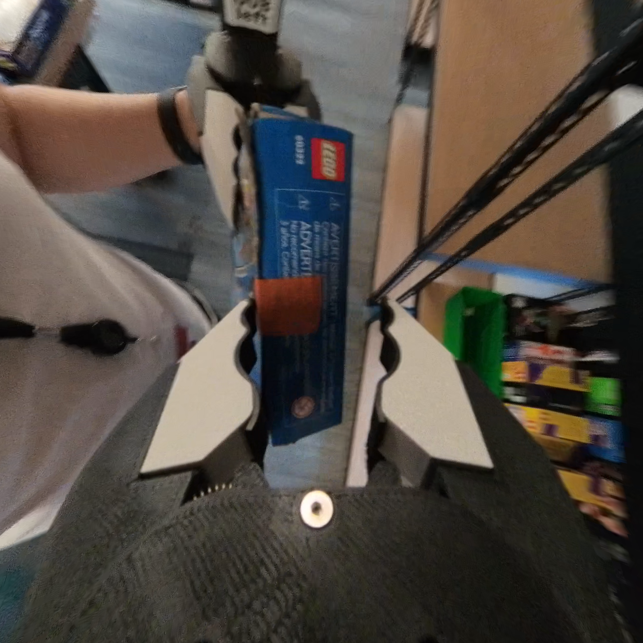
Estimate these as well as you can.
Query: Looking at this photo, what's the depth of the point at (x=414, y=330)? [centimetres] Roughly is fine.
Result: 11 cm
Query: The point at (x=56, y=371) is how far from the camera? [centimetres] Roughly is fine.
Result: 23 cm
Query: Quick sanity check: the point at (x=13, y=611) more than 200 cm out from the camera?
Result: no
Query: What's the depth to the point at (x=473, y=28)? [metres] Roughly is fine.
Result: 0.94 m
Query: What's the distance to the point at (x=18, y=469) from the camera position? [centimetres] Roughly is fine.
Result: 20 cm
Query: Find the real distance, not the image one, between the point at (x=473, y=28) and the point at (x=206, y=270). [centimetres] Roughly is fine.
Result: 142 cm
